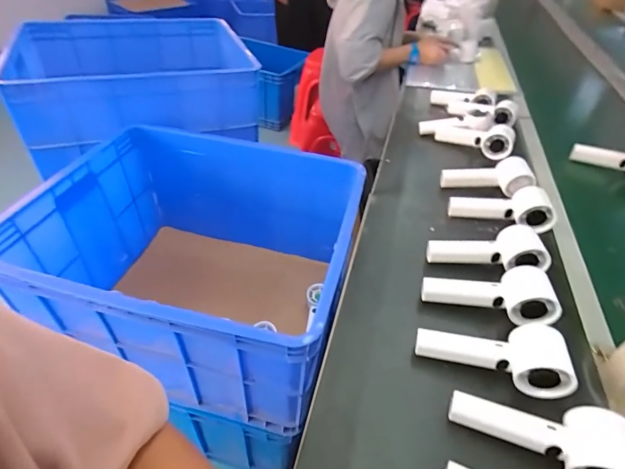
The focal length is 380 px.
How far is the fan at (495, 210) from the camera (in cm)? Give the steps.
Endpoints: (450, 197), (555, 217)
Actual span ≈ 17.7 cm
Apparent span = sqrt((555 - 450)^2 + (217 - 197)^2) = 107 px
Distance = focal length * actual span / apparent span = 380 * 17.7 / 107 = 62.9 cm
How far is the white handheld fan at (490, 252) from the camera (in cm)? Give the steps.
Endpoints: (426, 250), (548, 252)
Actual span ≈ 17.4 cm
Apparent span = sqrt((548 - 426)^2 + (252 - 250)^2) = 122 px
Distance = focal length * actual span / apparent span = 380 * 17.4 / 122 = 54.2 cm
